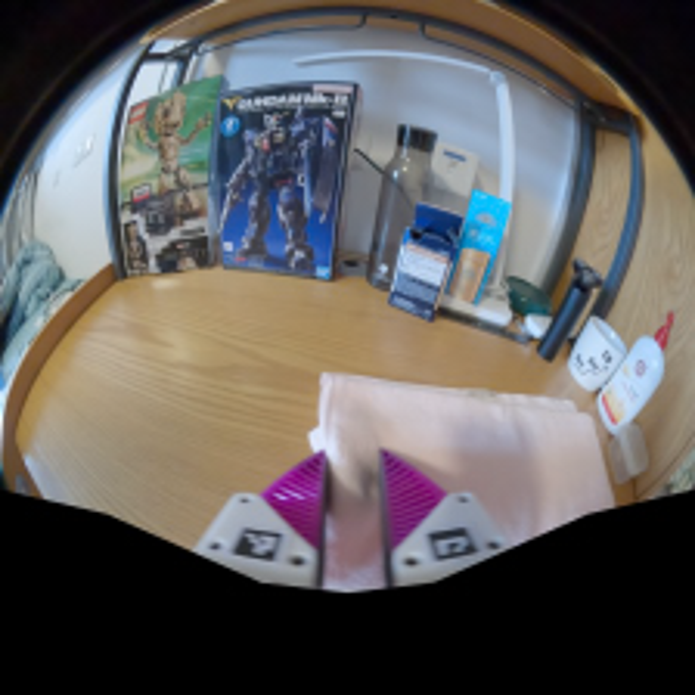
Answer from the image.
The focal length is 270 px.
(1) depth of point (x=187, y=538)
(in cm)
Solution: ~12.9 cm
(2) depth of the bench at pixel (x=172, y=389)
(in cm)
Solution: ~22.5 cm
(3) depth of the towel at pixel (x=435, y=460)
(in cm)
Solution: ~20.3 cm
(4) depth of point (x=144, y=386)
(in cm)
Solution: ~22.1 cm
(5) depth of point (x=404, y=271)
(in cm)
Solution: ~33.8 cm
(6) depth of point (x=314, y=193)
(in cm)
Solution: ~31.8 cm
